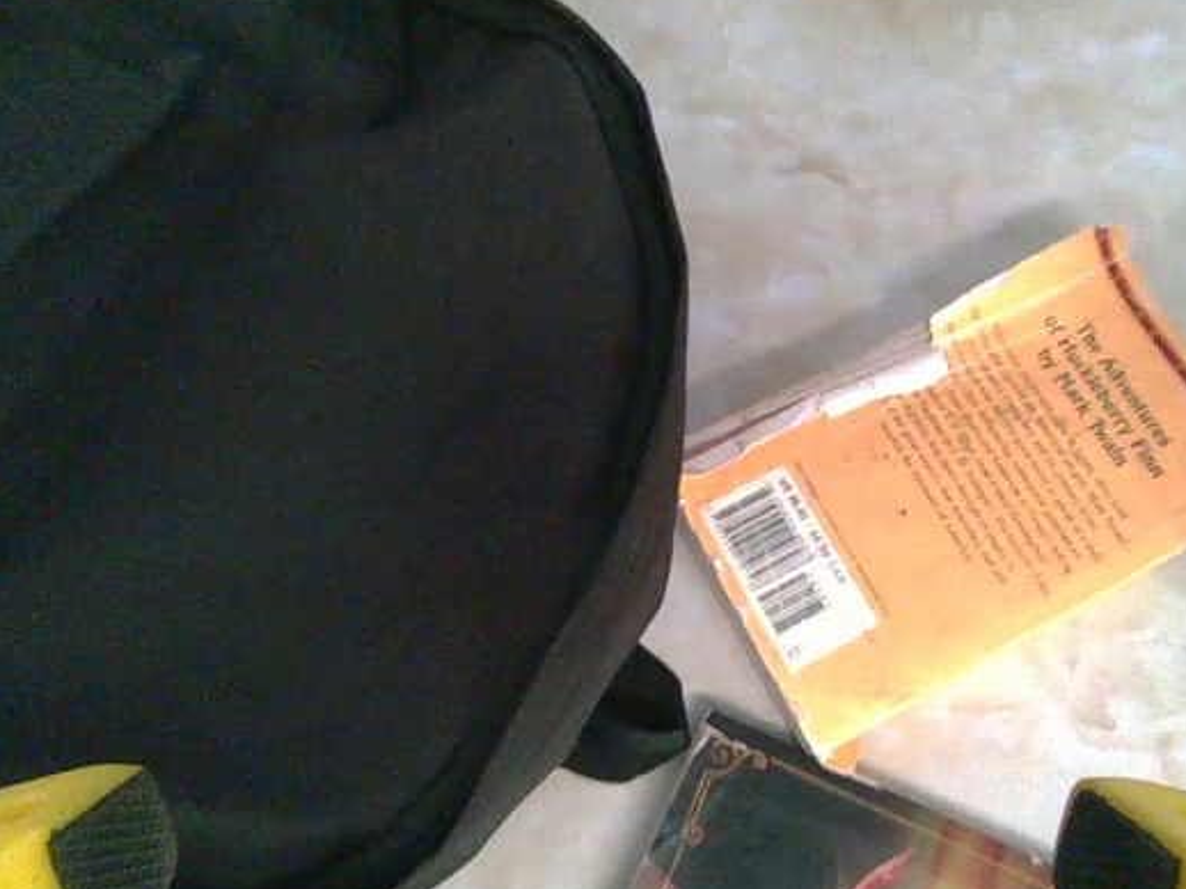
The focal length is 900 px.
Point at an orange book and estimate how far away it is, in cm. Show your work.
Position in the image: (974, 516)
Edge pixels: (909, 392), (1051, 617)
Size in pixels = √((1051 - 909)² + (617 - 392)²) = 266 px
Real size ≈ 8.2 cm
Distance from the camera = focal length · real size / size in pixels = 900 · 8.2 / 266 = 27.7 cm
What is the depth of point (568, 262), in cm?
22.5
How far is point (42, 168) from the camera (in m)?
0.25
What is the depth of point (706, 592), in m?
0.30
